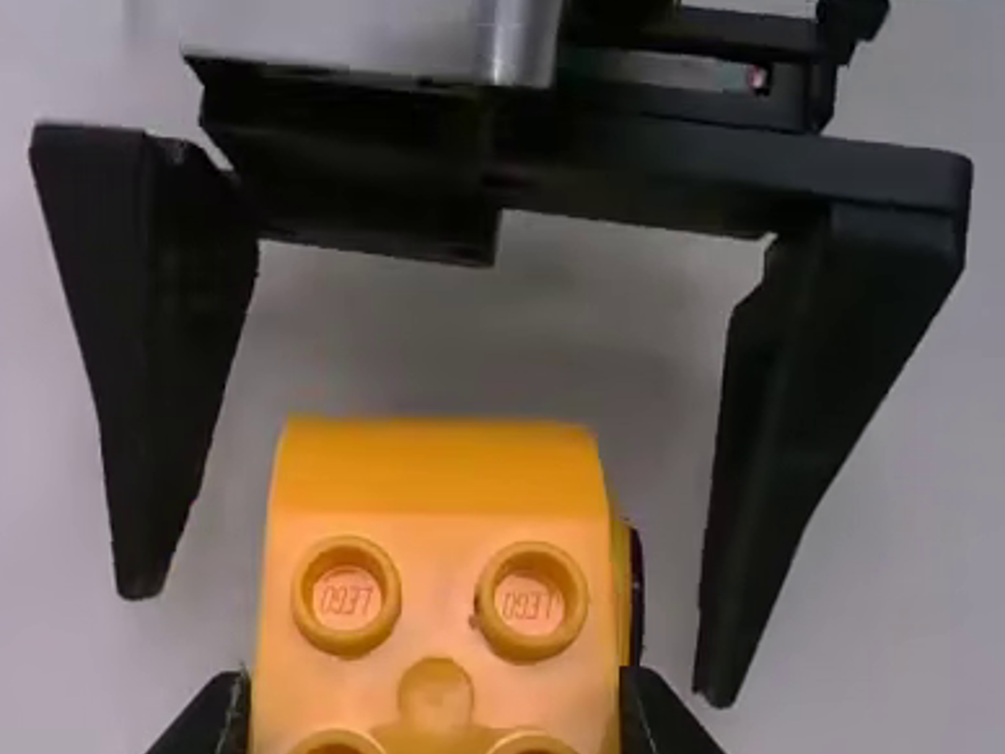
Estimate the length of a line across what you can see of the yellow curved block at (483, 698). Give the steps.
True span ≈ 3.1 cm
Endpoints: (252, 698), (615, 698)
Span in pixels = 615 - 252 = 363 px
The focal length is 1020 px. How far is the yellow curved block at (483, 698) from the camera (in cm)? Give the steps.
Distance from the camera = focal length * true span / span in pixels = 1020 * 3.1 / 363 = 8.7 cm
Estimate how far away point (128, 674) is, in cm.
19.7
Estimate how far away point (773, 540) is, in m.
0.149
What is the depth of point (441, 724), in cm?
8.4
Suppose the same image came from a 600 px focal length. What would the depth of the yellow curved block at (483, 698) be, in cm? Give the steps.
Distance from the camera = focal length * true span / span in pixels = 600 * 3.1 / 363 = 5.1 cm
